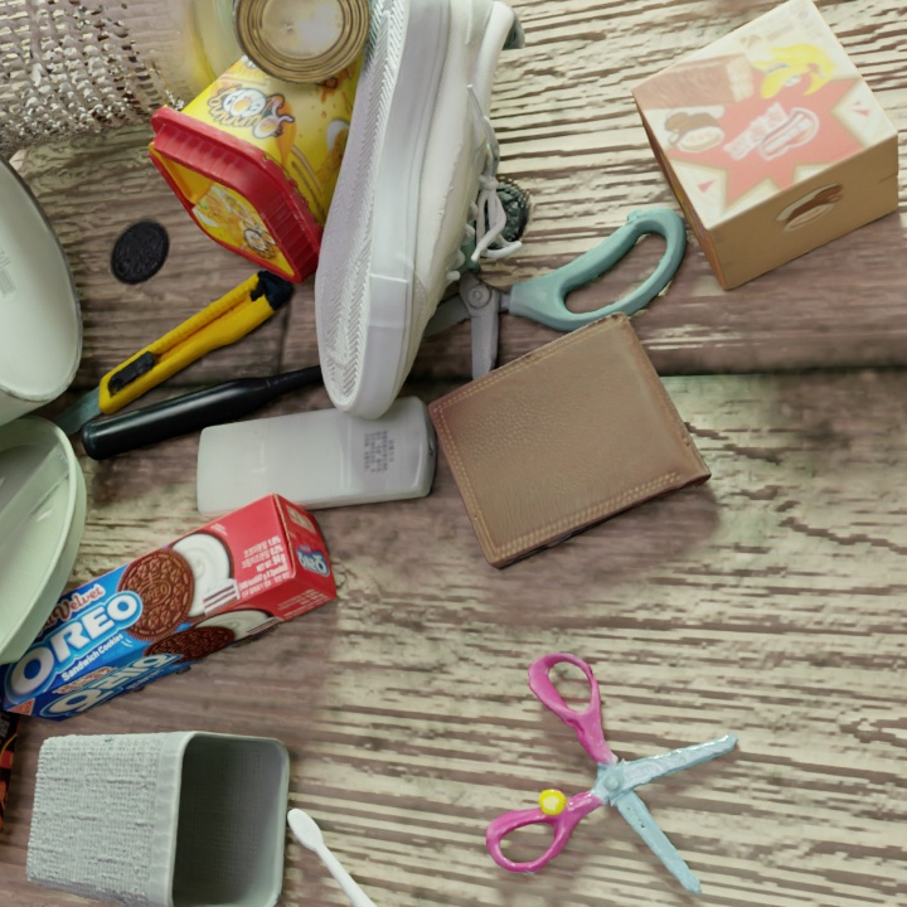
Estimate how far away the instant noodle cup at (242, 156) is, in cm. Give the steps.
Edges: (247, 58), (247, 259)
True span parallel to the image plane ≈ 12.2 cm
Apparent span = 259 − 58 = 201 px
Focal length ≈ 1160 px
Depth = focal length × true span / apparent span = 1160 × 12.2 / 201 = 70.4 cm
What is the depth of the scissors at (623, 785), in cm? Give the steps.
Edges: (569, 653), (515, 872)
True span parallel to the image plane ≈ 11.1 cm
Apparent span = √((569 − 515)² + (872 − 653)²) = 226 px
Depth = focal length × true span / apparent span = 1160 × 11.1 / 226 = 57.0 cm
